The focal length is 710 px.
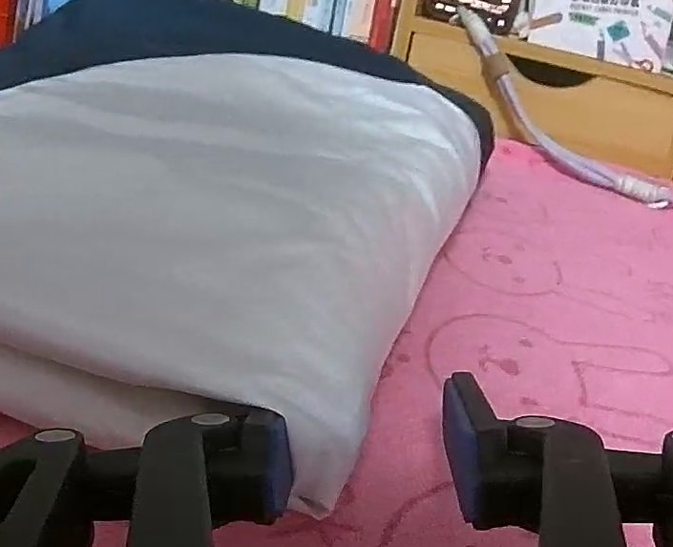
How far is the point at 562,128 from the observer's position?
1.779ft

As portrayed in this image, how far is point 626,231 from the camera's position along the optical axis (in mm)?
419

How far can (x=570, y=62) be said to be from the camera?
1.733 ft

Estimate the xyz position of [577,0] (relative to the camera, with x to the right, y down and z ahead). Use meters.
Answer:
(0.190, -0.216, 0.519)

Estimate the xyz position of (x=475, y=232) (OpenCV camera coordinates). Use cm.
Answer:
(7.2, -2.1, 36.7)

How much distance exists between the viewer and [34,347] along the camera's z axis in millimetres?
149

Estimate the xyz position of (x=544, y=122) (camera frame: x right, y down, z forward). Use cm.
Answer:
(16.4, -11.8, 54.2)

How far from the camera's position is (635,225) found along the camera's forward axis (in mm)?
433

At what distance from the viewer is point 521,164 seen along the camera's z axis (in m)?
0.516

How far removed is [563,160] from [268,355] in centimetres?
42.3

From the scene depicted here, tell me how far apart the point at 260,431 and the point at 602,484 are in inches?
1.99

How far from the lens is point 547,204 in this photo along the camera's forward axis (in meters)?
0.435

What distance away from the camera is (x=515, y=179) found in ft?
1.570

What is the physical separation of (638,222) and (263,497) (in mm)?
400

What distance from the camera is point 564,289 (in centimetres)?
31.9

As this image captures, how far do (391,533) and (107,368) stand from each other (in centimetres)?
7.7

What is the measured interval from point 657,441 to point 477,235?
169 millimetres
